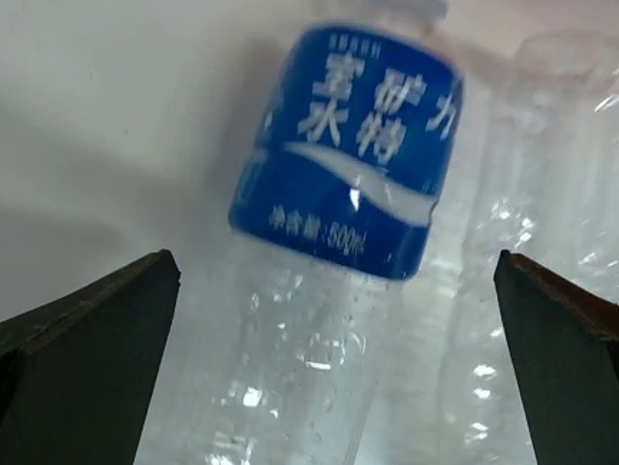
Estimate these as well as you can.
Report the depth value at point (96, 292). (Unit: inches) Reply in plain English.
In this image, the depth of point (96, 292) is roughly 4.7 in.
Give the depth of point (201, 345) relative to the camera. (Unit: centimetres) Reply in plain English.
The distance between the lens and point (201, 345) is 21.1 cm.
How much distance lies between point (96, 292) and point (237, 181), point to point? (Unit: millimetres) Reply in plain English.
Going straight from point (96, 292) to point (237, 181) covers 98 mm.
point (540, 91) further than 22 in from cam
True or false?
false
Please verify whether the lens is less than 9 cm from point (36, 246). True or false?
false
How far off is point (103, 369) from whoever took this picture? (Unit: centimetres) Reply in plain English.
From where the picture was taken, point (103, 369) is about 11.4 cm away.
